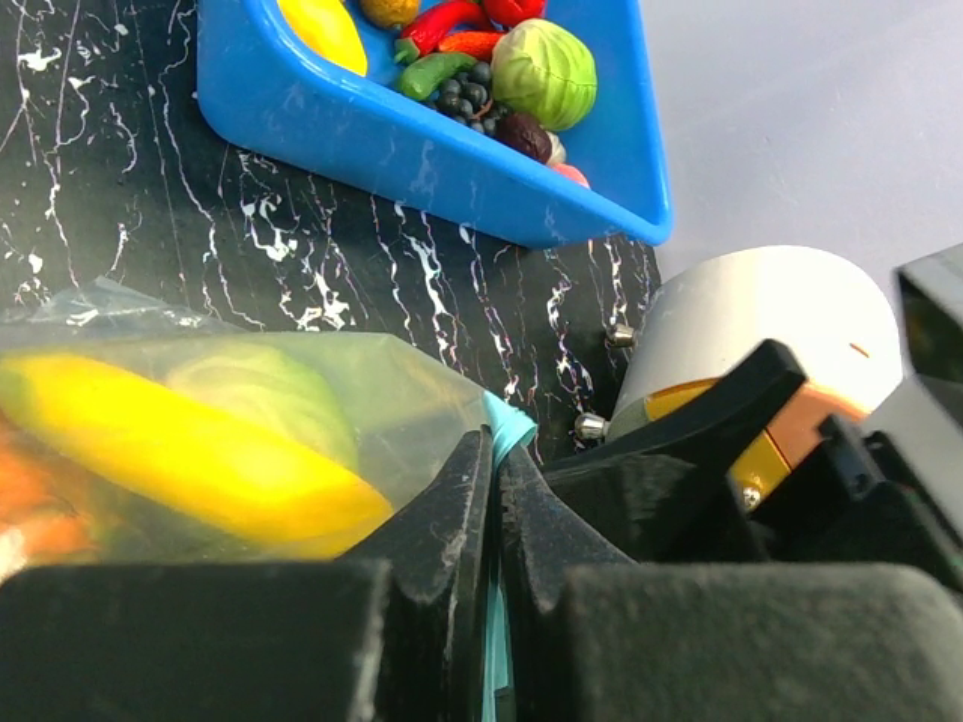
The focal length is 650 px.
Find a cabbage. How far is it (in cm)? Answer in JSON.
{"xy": [543, 60], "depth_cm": 54.3}
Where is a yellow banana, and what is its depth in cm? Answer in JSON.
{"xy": [233, 495], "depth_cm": 22.3}
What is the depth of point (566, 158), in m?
0.62
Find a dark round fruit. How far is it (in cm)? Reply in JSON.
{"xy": [473, 91], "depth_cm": 53.5}
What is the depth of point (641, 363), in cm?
57.3
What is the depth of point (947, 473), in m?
0.17
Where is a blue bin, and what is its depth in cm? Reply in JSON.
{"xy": [295, 109], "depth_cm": 35.6}
